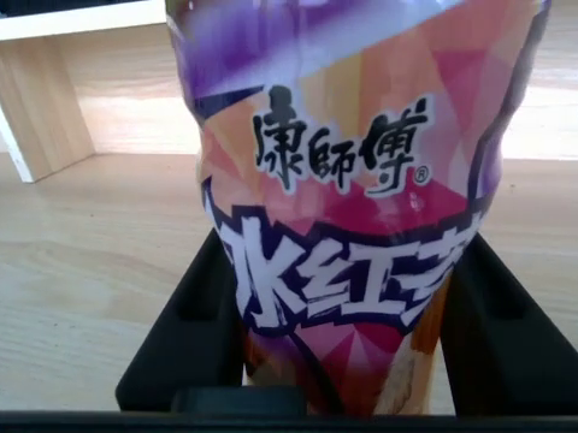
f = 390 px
- distance from camera to the surface at (172,238) (cm)?
= 33.5
- Let me check the distance from the surface at (207,124) to the surface at (180,314). [cm]
= 4.1
- From the camera's point of view, is the surface at (252,224) or the surface at (555,254) farther away?
= surface at (555,254)
- Would the surface at (207,124) be more than 4.2 cm from the camera in this shot? Reply YES or NO.
= YES
- need distance the surface at (252,224) to the surface at (556,356)
[cm]
= 6.0
